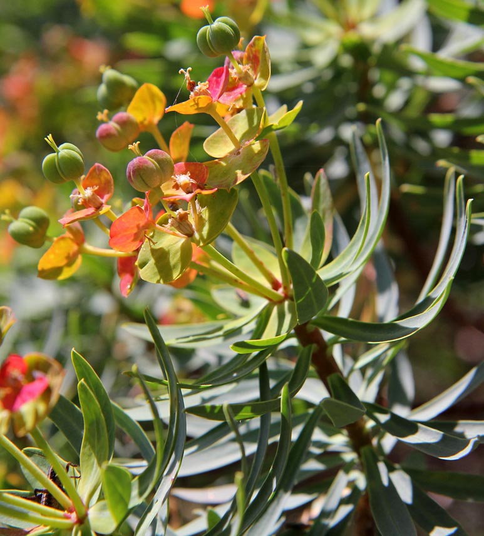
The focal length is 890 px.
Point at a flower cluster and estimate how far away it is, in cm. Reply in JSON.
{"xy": [163, 171], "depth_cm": 12.9}
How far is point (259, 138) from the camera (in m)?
0.13
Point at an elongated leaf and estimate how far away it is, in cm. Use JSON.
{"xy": [171, 431], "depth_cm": 13.2}
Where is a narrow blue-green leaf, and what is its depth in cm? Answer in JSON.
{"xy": [369, 222], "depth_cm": 13.8}
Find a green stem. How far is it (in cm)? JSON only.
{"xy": [280, 176], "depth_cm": 14.1}
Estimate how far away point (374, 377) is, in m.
0.16
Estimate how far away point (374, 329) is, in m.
0.14
